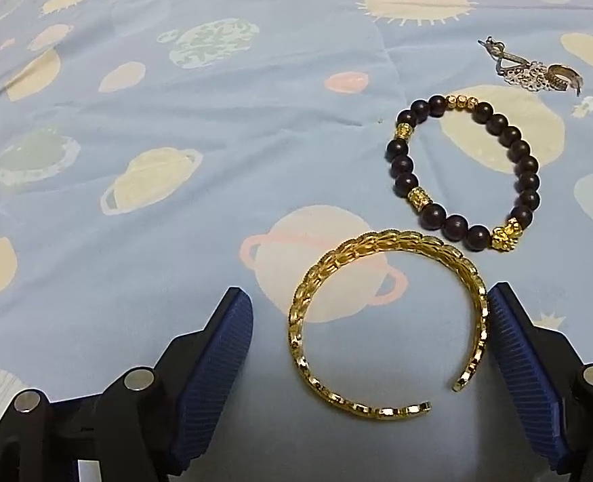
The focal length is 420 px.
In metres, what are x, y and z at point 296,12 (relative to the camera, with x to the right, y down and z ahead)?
(-0.004, -0.127, 0.212)

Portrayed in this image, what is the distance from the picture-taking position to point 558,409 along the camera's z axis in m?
0.065

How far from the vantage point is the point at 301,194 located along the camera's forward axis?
5.77 inches

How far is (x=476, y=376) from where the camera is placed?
0.347 ft

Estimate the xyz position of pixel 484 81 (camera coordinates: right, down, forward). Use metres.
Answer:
(0.082, -0.070, 0.163)

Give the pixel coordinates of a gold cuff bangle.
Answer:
(389,324)

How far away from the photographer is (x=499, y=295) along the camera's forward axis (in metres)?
0.106

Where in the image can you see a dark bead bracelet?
[467, 174]

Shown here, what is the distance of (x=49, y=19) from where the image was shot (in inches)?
10.97

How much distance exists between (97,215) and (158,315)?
55 mm

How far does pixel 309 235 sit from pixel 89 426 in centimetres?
9.0

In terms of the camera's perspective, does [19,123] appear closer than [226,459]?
No

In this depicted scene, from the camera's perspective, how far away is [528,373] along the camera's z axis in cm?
7.8

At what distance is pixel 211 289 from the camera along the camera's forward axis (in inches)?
5.23

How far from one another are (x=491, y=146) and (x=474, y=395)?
94 millimetres

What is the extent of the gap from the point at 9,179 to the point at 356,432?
19.6 cm

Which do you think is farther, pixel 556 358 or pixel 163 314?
pixel 163 314

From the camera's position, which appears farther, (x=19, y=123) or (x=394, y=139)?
(x=19, y=123)

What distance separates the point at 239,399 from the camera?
0.114 meters
